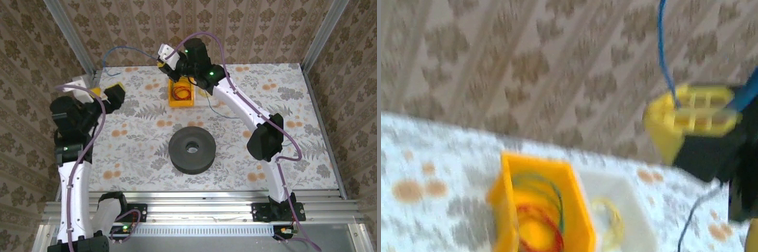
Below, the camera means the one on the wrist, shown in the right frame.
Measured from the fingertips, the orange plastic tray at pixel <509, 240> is 41 centimeters away.
